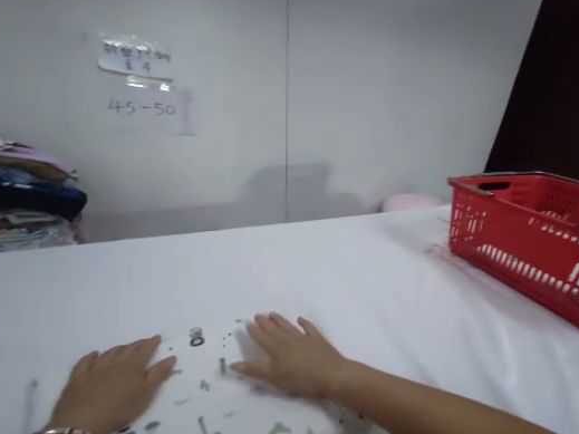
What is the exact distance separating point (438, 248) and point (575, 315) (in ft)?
1.150

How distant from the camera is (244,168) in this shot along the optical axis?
147.3cm

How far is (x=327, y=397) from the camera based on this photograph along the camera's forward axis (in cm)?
36.9

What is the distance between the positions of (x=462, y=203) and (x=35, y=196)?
1.059m

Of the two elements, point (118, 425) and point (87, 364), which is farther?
point (87, 364)

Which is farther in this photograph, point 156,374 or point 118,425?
point 156,374

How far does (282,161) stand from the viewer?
5.124 feet

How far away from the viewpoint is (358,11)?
1385 mm

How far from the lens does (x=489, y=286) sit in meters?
0.666

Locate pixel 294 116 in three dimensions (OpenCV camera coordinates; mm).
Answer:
(30, -560, 1492)

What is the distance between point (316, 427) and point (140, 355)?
0.821ft

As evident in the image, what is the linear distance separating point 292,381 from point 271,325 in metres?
0.112

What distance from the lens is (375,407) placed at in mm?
314

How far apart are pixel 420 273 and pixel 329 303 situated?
0.816ft

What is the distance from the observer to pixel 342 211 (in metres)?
1.855

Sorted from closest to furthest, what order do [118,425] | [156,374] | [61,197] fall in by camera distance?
[118,425] → [156,374] → [61,197]

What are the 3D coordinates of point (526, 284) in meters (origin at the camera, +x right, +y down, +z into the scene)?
(0.470, 0.177, 0.629)

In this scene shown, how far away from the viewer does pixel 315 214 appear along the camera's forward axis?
72.19 inches

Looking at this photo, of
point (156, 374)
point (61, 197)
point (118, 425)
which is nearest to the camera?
point (118, 425)

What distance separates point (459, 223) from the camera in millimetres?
777

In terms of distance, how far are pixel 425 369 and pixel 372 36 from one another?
1623 millimetres

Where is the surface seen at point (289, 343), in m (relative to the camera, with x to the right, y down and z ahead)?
(0.002, 0.213, 0.431)
